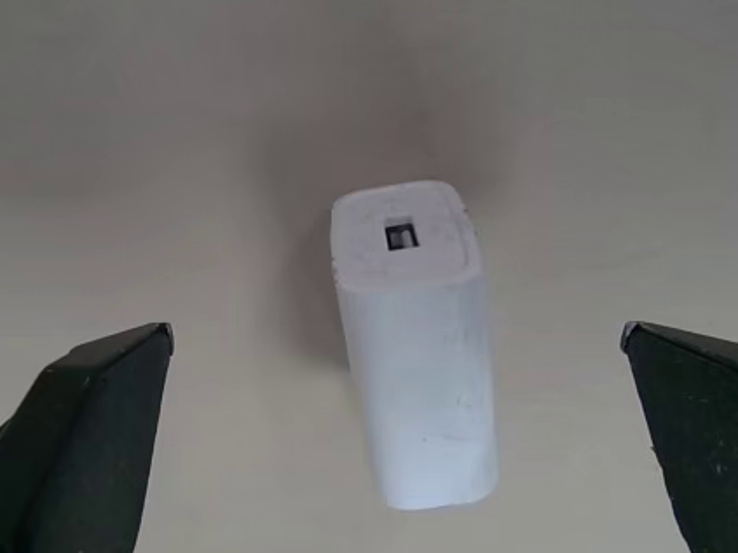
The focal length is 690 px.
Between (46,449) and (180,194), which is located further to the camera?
(180,194)

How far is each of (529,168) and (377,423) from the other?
0.169 ft

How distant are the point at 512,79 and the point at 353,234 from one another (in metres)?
0.037

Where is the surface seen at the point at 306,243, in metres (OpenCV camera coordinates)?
(-0.011, -0.006, 0.125)

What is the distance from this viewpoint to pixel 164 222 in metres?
0.120

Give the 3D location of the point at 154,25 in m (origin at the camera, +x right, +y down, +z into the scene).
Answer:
(-0.033, -0.039, 0.105)

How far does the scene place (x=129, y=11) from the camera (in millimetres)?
103

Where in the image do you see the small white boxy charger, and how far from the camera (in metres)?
(414,339), 0.101 metres

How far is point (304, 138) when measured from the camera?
0.379 ft

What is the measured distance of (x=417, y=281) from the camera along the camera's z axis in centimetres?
9.8

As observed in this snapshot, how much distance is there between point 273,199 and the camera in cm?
12.0

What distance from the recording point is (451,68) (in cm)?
11.3

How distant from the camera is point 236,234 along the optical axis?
12.3 centimetres

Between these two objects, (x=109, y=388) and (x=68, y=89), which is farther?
(x=68, y=89)

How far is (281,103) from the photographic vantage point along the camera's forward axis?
113 mm

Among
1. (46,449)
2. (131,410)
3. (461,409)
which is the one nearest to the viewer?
(46,449)

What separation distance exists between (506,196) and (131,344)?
7.0 cm
